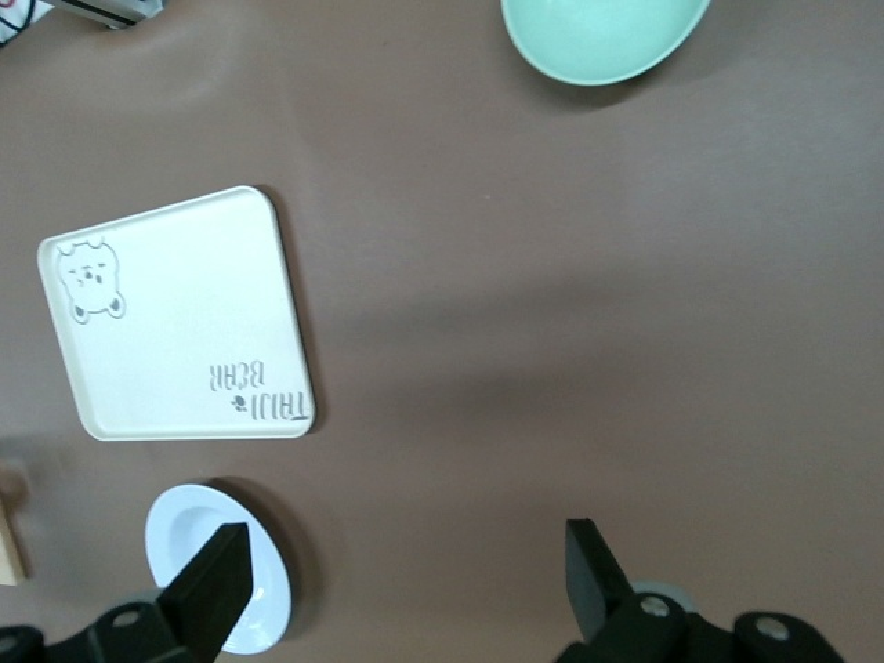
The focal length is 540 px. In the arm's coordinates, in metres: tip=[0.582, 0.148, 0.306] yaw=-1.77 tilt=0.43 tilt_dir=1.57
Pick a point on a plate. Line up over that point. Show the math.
Plate: pixel (584, 42)
Going straight down, the gripper lands at: (583, 335)
Error right in the picture ≈ -0.004 m
Error up in the picture ≈ 0.221 m
Picture right, in the arm's axes = (cos(yaw), sin(yaw)) = (cos(-1.77), sin(-1.77)) = (-0.198, -0.980)
Picture up, in the arm's axes = (-sin(yaw), cos(yaw)) = (0.980, -0.198)
Move = error right · picture right + error up · picture up = -0.004 · (-0.198, -0.980) + 0.221 · (0.980, -0.198) = (0.217, -0.040) m
New position = tip + move = (0.582, 0.148) + (0.217, -0.040) = (0.799, 0.108) m
Distance to move = √(0.217² + (-0.040)²) = 0.221 m
Lined up already (within 0.02 m)? 0.221 ≥ 0.02, so no
